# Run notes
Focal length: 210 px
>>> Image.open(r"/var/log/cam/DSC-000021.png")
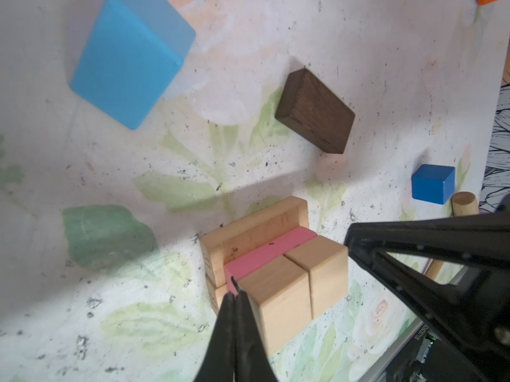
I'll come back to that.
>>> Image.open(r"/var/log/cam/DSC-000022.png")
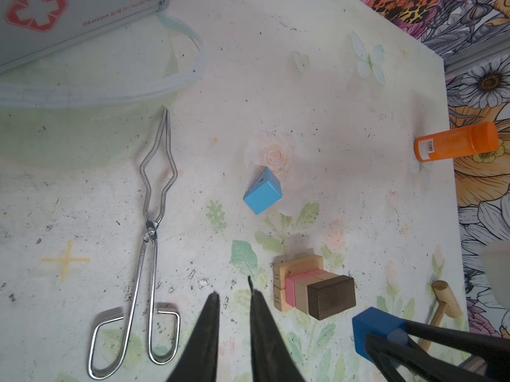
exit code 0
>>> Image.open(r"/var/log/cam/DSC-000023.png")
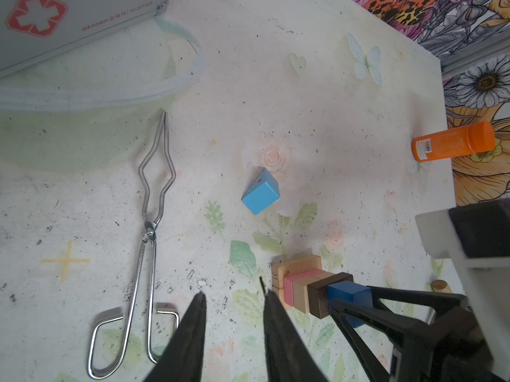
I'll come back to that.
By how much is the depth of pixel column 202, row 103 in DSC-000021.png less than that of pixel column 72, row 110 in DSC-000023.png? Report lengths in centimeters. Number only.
7.1

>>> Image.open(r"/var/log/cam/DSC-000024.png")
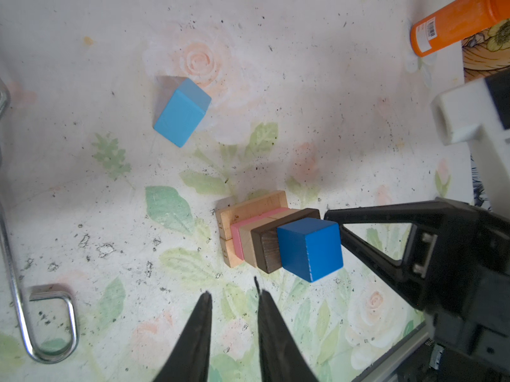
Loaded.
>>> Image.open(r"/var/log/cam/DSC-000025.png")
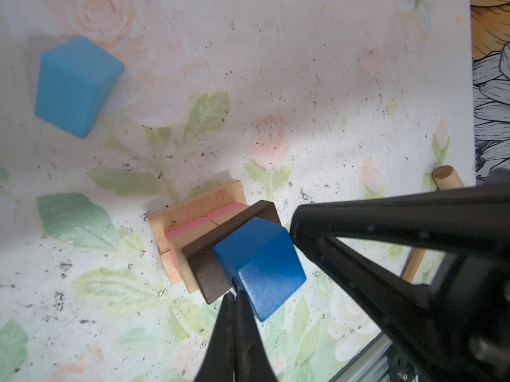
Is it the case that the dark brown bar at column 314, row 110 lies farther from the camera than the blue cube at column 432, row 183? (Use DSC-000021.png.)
no

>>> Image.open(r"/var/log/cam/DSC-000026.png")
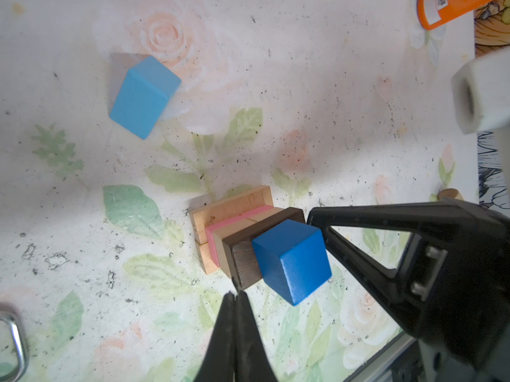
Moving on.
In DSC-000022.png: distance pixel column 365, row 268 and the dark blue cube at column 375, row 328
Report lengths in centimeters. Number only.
20.7

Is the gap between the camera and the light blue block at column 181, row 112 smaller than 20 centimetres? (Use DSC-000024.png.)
yes

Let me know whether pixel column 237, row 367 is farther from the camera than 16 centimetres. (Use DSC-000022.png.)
yes

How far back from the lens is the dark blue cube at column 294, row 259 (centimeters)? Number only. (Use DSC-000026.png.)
11.6

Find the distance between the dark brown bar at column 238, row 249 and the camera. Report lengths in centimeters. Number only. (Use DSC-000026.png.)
13.2

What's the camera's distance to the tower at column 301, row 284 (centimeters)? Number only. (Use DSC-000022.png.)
25.1

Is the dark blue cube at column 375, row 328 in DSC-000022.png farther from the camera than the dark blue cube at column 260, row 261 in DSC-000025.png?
yes

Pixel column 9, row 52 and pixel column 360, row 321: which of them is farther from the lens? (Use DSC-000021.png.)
pixel column 360, row 321

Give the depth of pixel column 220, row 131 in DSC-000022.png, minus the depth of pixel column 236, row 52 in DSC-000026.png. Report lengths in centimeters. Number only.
6.3

